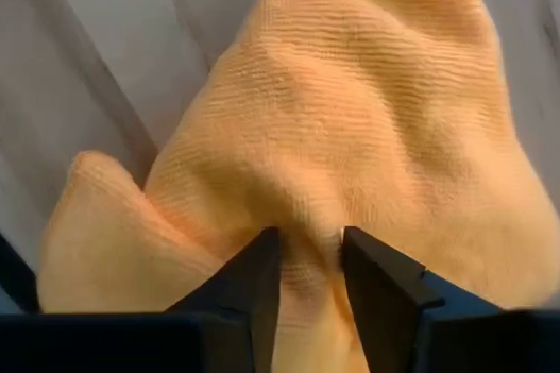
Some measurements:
**Project the fingertip-to-orange cloth near (346, 128) vector onto the approach axis: how long is it? Answer in metres. Tell me briefly.**
0.012 meters from the fingertips.

**sideways + vertical offset from gripper axis to the orange cloth near (346, 128)
Answer in metres. Tell me briefly.**
Go 0.009 meters right and 0.034 meters up.

